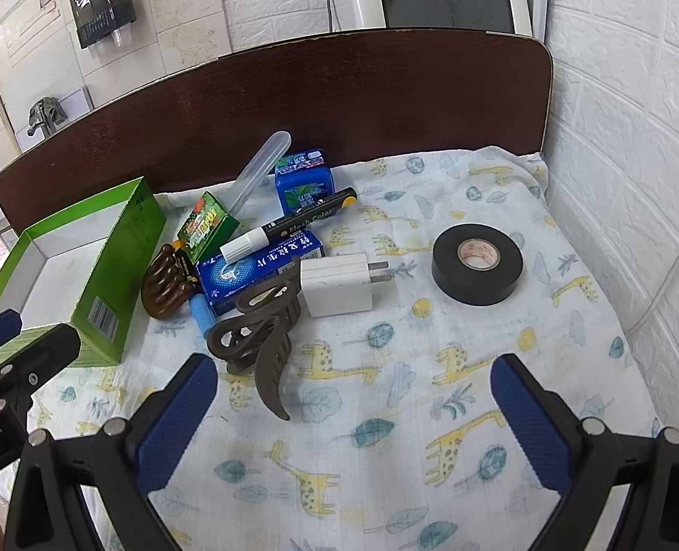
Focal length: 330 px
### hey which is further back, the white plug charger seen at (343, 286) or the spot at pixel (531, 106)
the spot at pixel (531, 106)

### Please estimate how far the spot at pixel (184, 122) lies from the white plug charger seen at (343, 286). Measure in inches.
9.9 inches

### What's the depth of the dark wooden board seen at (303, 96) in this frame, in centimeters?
28.9 centimeters

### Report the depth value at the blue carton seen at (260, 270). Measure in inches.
10.4 inches

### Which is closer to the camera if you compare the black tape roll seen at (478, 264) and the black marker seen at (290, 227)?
the black tape roll

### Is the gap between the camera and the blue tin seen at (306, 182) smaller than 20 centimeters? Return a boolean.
false

